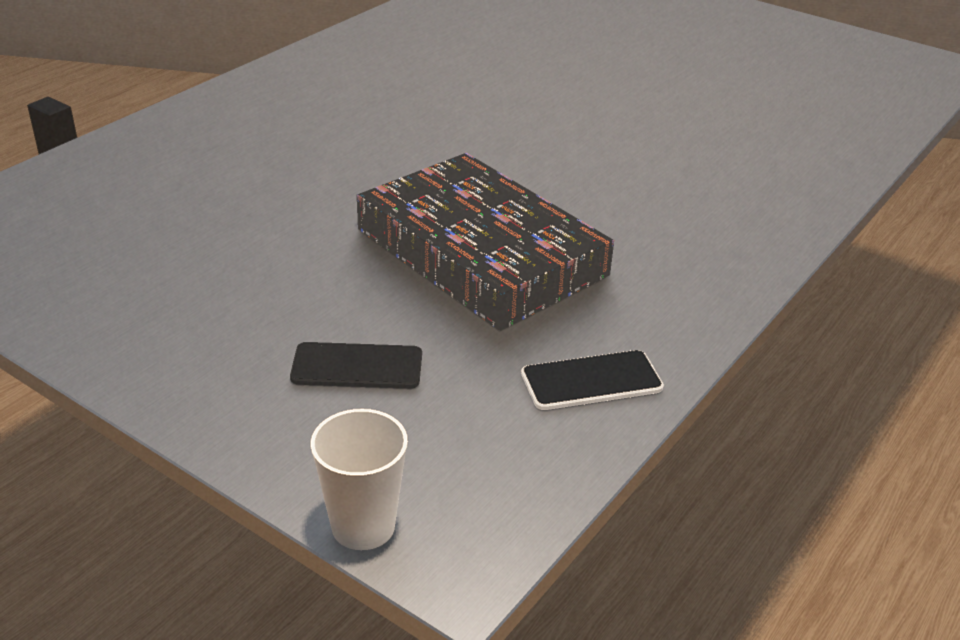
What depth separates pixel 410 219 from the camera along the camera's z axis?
1410mm

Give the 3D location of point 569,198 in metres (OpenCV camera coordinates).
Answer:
(0.126, -0.172, 1.571)

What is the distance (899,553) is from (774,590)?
0.282 meters

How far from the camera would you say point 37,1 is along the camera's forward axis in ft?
12.211

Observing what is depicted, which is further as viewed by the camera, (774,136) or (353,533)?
(774,136)

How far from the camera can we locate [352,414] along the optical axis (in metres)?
1.033

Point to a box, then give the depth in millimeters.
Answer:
[485, 239], 1378 millimeters

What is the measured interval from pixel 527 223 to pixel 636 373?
26.9 centimetres

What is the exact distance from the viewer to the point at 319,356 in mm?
1258

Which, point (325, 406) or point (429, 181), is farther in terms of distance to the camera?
point (429, 181)

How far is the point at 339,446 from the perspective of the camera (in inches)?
41.06

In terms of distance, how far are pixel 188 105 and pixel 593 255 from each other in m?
0.766

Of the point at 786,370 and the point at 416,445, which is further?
the point at 786,370

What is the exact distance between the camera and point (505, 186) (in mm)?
1484

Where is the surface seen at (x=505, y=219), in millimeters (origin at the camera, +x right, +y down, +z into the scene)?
(32, -128, 1417)

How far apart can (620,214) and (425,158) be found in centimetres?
31.1

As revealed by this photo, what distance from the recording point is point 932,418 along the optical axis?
2.480 meters

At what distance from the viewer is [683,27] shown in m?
2.085
